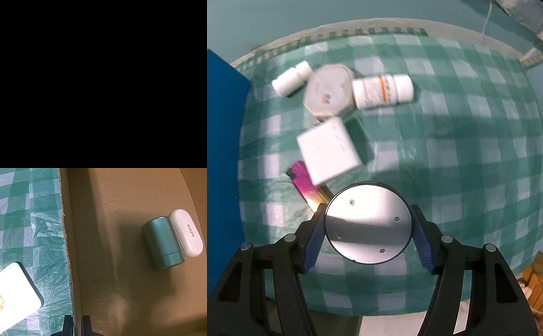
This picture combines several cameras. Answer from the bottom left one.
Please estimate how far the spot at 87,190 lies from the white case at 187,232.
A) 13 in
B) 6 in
B
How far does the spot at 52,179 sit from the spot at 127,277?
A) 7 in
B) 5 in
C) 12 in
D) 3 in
A
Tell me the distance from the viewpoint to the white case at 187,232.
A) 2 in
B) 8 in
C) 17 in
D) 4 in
B
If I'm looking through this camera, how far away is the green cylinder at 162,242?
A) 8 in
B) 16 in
A
